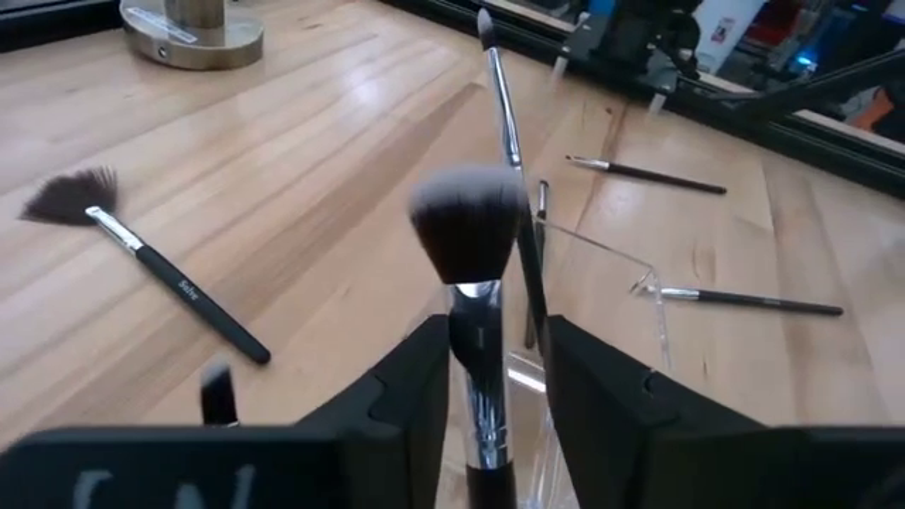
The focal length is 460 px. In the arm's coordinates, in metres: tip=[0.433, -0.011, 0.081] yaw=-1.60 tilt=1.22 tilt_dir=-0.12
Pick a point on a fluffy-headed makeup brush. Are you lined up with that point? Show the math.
Fluffy-headed makeup brush: pixel (470, 269)
Where the gripper would land, going straight down: (498, 338)
Gap right in the image ≈ -0.012 m
Gap up in the image ≈ 0.001 m
Image right, in the arm's axes = (cos(yaw), sin(yaw)) = (cos(-1.60), sin(-1.60)) = (-0.029, -1.000)
Image up, in the arm's axes = (-sin(yaw), cos(yaw)) = (1.000, -0.029)
Move = gap right × image right + gap up × image up = -0.012 × (-0.029, -1.000) + 0.001 × (1.000, -0.029) = (0.001, 0.012) m
Target = tip + move = (0.433, -0.011) + (0.001, 0.012) = (0.434, 0.001) m
Distance to move = √(0.001² + 0.012²) = 0.012 m
Lined up (within 0.02 m)? 0.012 < 0.02, so yes
